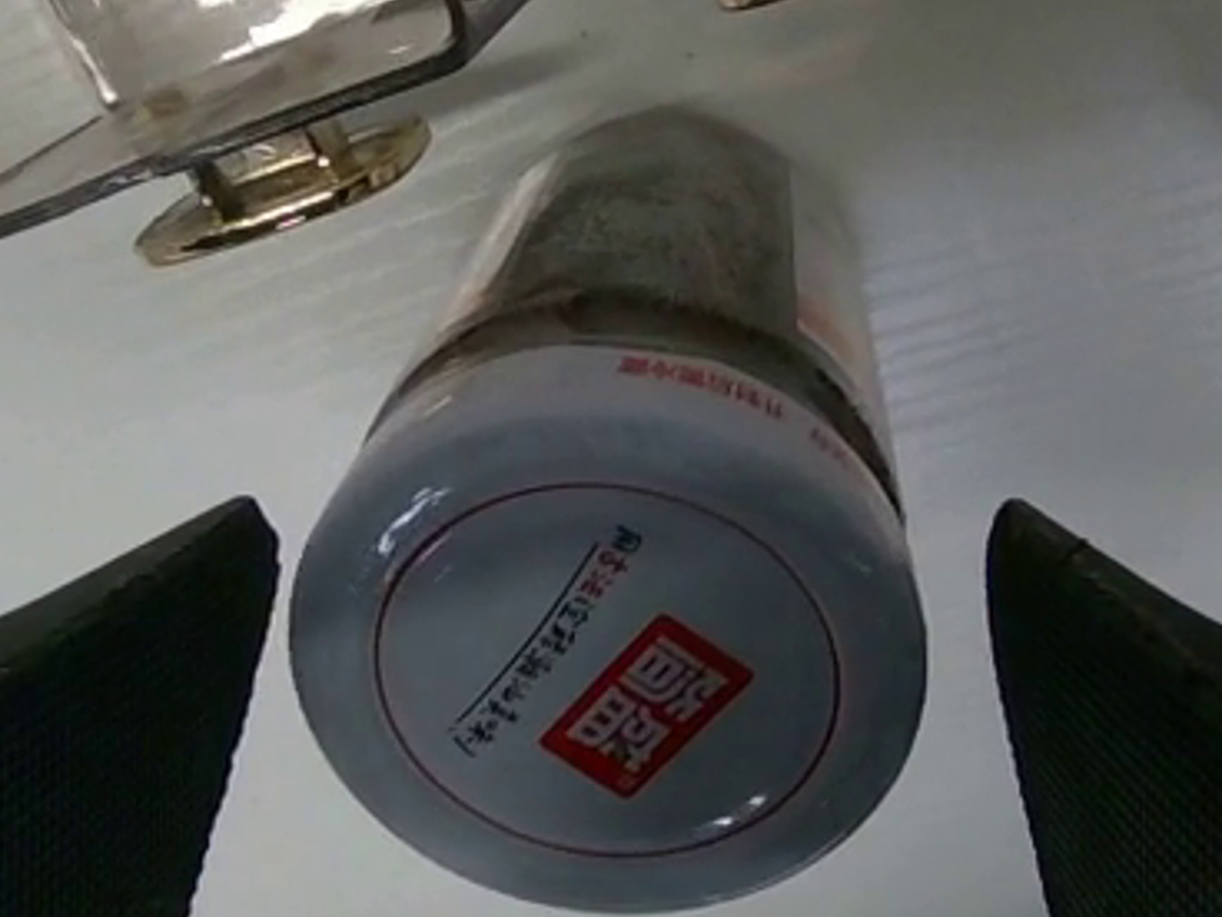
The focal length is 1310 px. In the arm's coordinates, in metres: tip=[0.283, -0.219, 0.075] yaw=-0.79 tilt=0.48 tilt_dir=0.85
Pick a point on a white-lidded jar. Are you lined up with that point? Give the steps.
White-lidded jar: pixel (609, 709)
Going straight down, the gripper lands at: (621, 516)
Gap right in the picture ≈ 0.001 m
Gap up in the picture ≈ -0.004 m
Picture right, in the arm's axes = (cos(yaw), sin(yaw)) = (cos(-0.79), sin(-0.79)) = (0.704, -0.710)
Picture up, in the arm's axes = (-sin(yaw), cos(yaw)) = (0.710, 0.704)
Move = gap right * picture right + gap up * picture up = 0.001 * (0.704, -0.710) + (-0.004) * (0.710, 0.704) = (-0.002, -0.004) m
Goal = tip + move = (0.283, -0.219) + (-0.002, -0.004) = (0.281, -0.223) m
Distance to move = sqrt((-0.002)^2 + (-0.004)^2) = 0.004 m
Lined up (within 0.02 m)? 0.004 < 0.02, so yes
